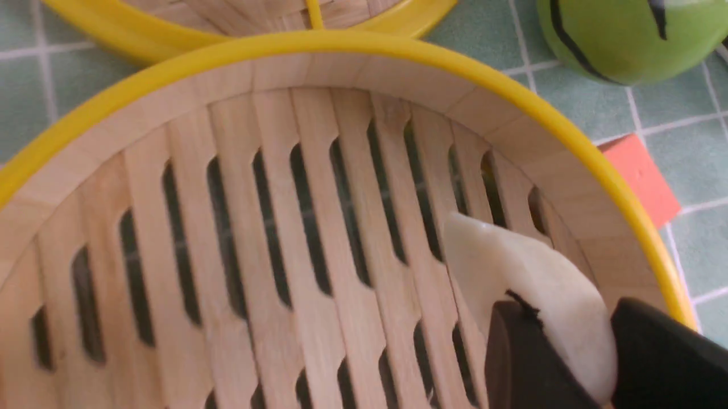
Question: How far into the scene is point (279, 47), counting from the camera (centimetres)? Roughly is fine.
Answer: About 15 cm.

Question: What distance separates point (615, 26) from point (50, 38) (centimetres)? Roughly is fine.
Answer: About 21 cm.

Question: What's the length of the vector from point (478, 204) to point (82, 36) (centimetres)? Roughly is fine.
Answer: About 16 cm.

